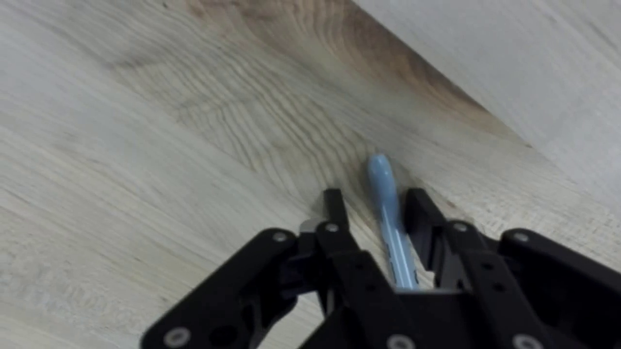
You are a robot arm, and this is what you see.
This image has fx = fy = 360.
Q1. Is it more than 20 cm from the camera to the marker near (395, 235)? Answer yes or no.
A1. no

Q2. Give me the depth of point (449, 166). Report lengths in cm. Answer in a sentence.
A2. Along the camera's viewing axis, point (449, 166) is 16.7 cm out.

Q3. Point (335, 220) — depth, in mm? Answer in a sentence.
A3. Point (335, 220) is at a depth of 134 mm.

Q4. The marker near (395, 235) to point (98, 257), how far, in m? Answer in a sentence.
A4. The straight-line distance between the marker near (395, 235) and point (98, 257) is 0.147 m.

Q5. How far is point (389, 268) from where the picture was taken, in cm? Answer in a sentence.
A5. The depth of point (389, 268) is 18.1 cm.

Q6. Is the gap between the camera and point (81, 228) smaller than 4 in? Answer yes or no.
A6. no

